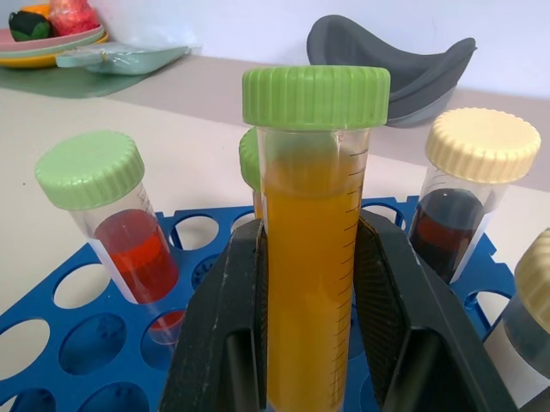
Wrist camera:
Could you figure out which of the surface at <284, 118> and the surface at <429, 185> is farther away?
the surface at <429, 185>
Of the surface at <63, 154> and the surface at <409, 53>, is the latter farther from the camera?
yes
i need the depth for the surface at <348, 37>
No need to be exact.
429 mm
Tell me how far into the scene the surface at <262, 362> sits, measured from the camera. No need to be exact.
63 mm
